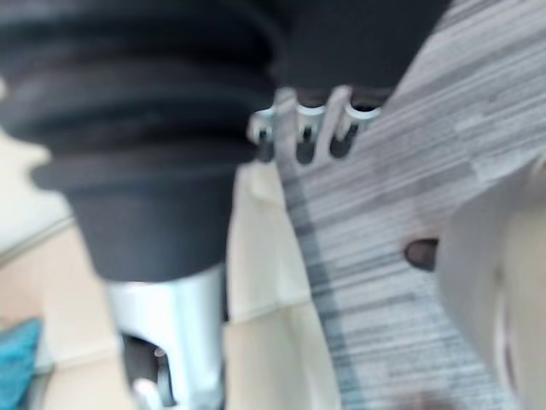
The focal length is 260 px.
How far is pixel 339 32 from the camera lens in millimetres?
62

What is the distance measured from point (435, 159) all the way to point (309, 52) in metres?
0.626

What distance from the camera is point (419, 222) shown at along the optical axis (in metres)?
0.577

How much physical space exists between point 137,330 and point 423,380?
0.698 m

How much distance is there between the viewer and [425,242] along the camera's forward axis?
565 millimetres

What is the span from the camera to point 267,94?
6.1 cm

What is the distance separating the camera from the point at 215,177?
5.6cm

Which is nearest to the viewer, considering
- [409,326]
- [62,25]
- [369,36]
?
[62,25]

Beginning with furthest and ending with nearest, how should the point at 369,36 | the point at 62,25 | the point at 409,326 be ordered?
the point at 409,326 > the point at 369,36 > the point at 62,25

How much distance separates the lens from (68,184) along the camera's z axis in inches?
2.42

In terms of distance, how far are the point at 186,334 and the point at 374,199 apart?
0.626m

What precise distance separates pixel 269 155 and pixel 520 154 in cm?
60.2

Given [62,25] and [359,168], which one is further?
[359,168]

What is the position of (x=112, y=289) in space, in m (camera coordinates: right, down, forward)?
(-0.034, 0.017, 0.056)

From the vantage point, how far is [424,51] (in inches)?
24.04

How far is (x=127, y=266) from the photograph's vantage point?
0.174ft

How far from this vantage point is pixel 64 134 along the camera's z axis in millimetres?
54

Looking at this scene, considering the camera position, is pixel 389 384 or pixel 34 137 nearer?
pixel 34 137

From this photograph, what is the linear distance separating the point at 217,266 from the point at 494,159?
0.672 m

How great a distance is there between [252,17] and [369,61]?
0.035 m

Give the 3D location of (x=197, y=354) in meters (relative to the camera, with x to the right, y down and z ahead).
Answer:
(-0.017, 0.034, 0.063)

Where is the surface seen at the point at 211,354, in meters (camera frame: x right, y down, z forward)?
(-0.014, 0.036, 0.066)

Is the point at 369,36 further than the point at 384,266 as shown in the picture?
No
